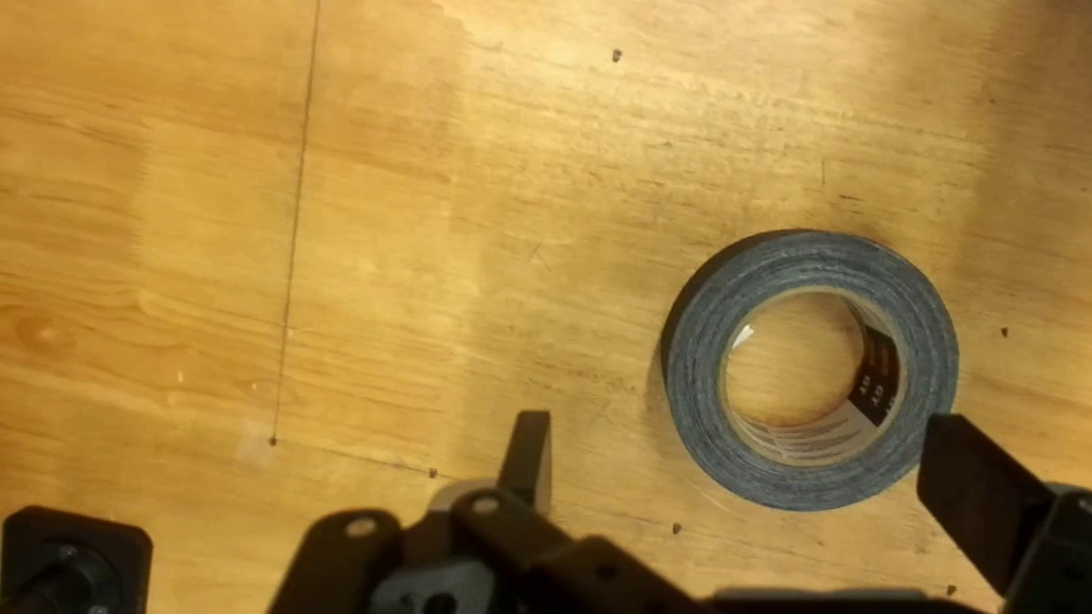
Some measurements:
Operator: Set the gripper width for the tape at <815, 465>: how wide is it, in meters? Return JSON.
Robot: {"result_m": 0.129}
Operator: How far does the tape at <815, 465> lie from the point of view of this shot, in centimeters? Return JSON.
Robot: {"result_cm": 31.5}
